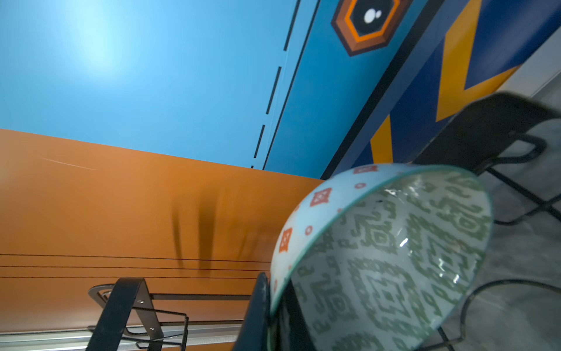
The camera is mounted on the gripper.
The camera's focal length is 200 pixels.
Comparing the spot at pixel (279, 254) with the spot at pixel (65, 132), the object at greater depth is the spot at pixel (65, 132).
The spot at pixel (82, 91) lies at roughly 134 millimetres from the camera.
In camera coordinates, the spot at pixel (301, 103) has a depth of 155 millimetres.
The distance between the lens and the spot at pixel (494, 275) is 128 millimetres.
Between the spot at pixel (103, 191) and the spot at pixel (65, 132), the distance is 67 millimetres.
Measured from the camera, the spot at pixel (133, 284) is 160 millimetres away.
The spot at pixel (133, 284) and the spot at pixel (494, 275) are 260 millimetres apart.
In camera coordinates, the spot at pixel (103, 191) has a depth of 198 millimetres.
